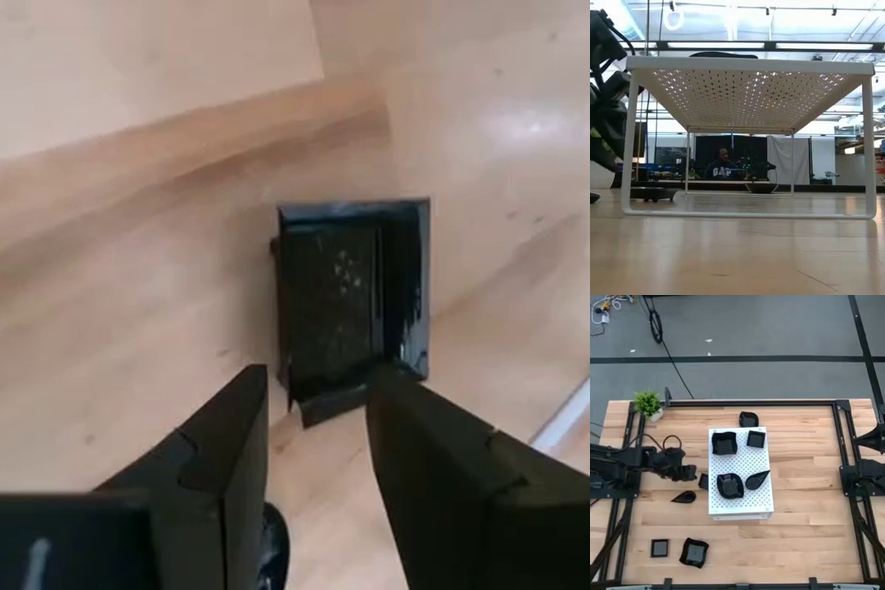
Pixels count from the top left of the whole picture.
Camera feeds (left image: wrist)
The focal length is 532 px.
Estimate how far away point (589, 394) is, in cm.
30.6
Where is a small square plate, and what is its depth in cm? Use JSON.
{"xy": [352, 304], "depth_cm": 16.3}
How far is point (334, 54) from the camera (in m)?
0.157
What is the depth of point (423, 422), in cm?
7.8
